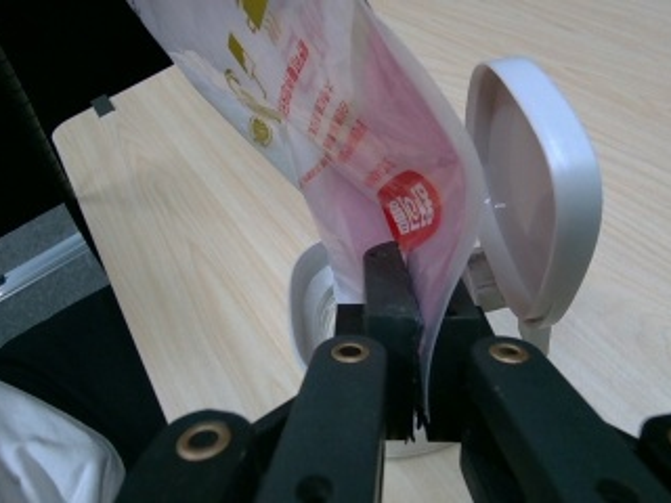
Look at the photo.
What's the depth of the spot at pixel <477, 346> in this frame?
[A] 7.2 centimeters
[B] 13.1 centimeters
A
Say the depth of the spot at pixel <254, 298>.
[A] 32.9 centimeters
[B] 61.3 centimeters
A
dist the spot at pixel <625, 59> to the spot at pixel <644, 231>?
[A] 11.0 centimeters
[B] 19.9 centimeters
B
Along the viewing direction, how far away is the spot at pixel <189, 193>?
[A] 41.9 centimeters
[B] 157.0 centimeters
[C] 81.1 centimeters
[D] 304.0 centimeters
A
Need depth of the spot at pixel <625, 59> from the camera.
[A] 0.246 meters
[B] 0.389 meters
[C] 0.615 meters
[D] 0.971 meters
B
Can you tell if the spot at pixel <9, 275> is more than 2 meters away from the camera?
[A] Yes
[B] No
B
